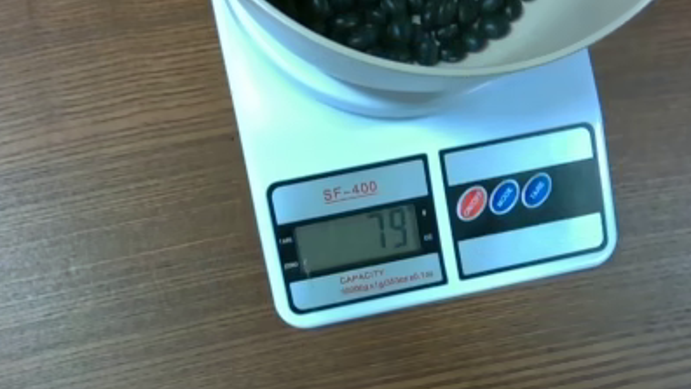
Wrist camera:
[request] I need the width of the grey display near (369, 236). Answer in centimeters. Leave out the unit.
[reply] 2.0
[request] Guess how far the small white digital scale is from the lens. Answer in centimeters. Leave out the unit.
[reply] 23.8
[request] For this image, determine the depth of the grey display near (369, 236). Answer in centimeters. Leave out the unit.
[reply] 23.6
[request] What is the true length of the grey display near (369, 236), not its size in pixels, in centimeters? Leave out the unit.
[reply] 5.0
